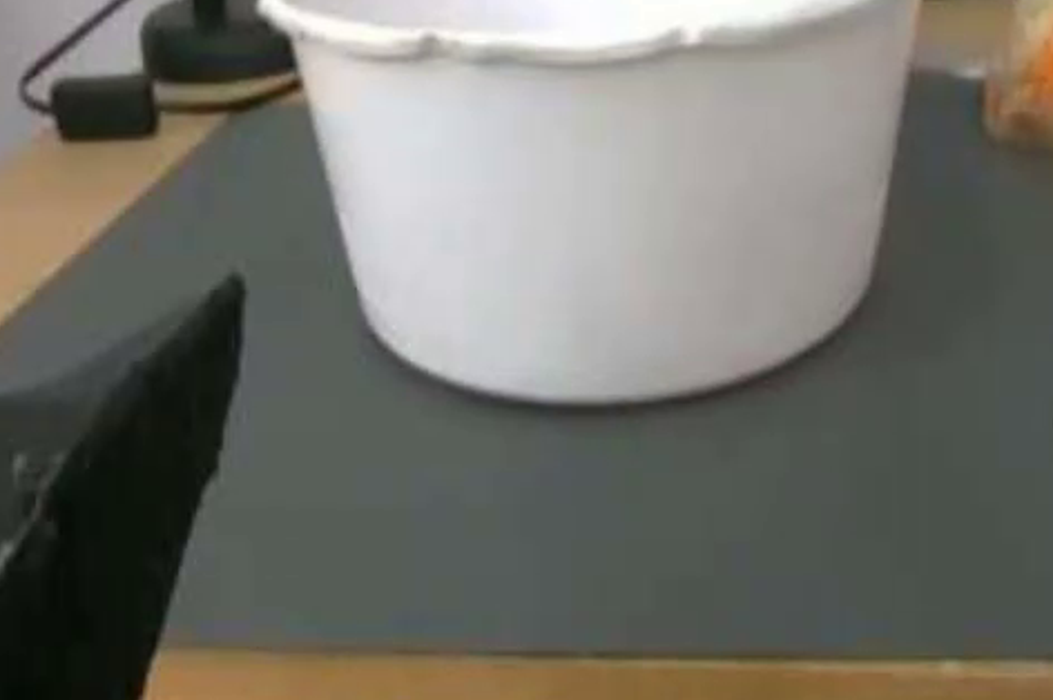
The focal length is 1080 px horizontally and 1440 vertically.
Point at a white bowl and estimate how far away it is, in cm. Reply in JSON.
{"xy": [605, 105], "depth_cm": 28.7}
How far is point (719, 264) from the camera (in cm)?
31.5
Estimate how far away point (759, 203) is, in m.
0.31
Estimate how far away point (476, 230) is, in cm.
31.5
